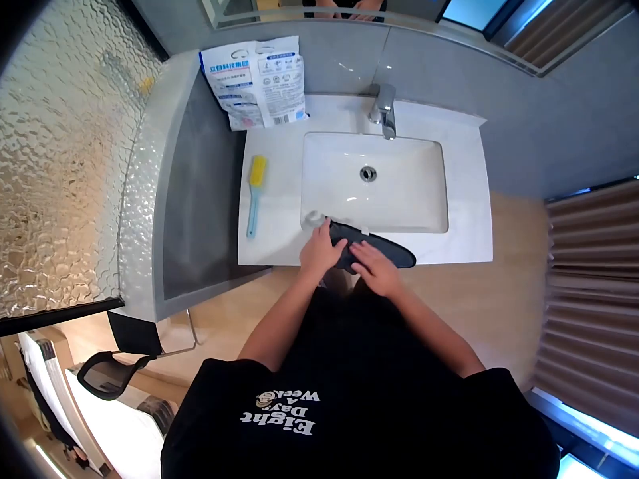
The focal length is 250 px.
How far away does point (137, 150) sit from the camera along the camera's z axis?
38.2cm

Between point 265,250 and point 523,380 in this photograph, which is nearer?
point 265,250

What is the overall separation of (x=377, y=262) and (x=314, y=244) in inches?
6.28

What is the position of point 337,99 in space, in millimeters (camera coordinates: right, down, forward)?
(48, -430, 670)

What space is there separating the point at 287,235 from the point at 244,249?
130 mm

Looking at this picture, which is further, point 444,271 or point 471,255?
point 444,271

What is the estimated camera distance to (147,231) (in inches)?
17.97

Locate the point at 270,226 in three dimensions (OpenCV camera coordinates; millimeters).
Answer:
(-135, -37, 668)

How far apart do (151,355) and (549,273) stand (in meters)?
2.915

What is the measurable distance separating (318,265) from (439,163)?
1.721 ft

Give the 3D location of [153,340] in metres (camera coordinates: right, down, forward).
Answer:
(-0.826, 0.489, 0.929)

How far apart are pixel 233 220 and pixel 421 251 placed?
24.34 inches

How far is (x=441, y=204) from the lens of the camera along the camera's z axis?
2.300 ft

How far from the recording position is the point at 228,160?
75.6 centimetres

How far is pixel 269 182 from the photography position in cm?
67.1

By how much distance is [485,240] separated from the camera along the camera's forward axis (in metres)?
0.662

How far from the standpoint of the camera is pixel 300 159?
68.3cm

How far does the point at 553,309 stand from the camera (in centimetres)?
136.0

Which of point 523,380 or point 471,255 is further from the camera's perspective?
point 523,380

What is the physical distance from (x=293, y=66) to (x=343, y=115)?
0.841ft

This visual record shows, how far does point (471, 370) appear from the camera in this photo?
307 millimetres
